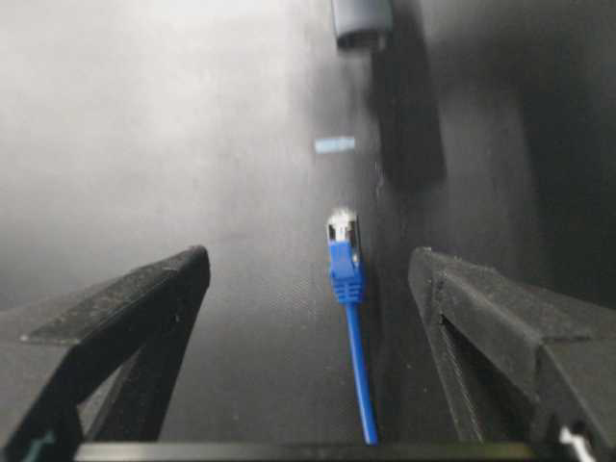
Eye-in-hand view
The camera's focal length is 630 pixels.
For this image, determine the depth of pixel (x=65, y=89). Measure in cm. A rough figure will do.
30 cm.
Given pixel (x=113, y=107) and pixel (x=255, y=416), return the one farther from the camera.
Pixel (x=113, y=107).
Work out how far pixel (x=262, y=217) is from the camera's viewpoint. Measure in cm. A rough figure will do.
26 cm.
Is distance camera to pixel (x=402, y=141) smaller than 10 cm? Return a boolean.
False
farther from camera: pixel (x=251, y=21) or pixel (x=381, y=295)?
Pixel (x=251, y=21).
